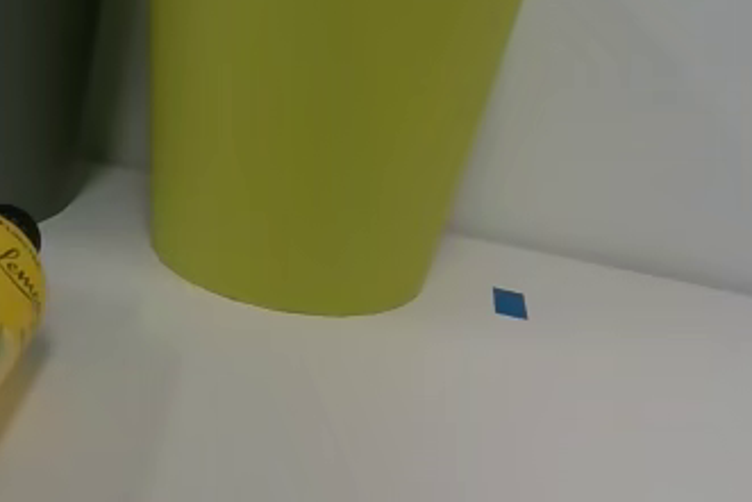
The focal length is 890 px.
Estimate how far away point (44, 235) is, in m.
0.47
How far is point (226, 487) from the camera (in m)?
0.32
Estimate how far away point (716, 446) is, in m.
0.41
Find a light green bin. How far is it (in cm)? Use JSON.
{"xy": [330, 17], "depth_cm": 37.2}
